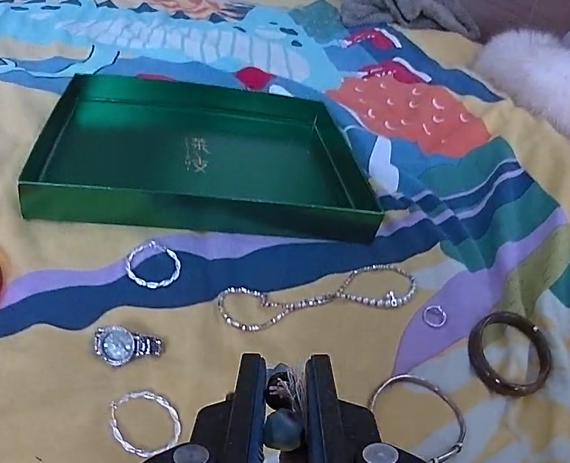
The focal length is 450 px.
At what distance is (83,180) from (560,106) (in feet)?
1.88

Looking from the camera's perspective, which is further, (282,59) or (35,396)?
(282,59)

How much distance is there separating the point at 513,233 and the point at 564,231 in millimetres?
55

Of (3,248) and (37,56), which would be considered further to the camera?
(37,56)

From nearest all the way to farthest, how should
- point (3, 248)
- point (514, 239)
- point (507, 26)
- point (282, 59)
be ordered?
point (3, 248) < point (514, 239) < point (282, 59) < point (507, 26)

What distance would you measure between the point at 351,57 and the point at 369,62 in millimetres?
48

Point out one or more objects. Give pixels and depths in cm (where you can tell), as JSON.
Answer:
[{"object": "brown bangle", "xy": [509, 353]}, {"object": "chain necklace", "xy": [312, 301]}, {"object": "watch", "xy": [120, 345], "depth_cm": 26.0}, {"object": "thin metal bangle", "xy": [417, 412]}, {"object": "empty green tray", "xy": [200, 209], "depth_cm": 34.2}, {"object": "small ring", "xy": [433, 315]}]

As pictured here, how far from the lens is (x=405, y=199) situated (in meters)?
0.45

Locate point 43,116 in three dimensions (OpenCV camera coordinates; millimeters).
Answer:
(-258, -126, 427)

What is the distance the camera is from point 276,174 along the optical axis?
0.45 m

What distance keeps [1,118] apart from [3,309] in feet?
0.85

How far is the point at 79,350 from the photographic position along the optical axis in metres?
0.25

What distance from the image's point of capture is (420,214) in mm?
426

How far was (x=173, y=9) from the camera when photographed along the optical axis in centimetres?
89.7

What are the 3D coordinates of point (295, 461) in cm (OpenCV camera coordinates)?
(0.3, 5.8, 10.4)

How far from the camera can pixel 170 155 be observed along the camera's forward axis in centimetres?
42.6

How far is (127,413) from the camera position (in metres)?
0.23

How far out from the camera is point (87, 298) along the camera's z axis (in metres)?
0.28
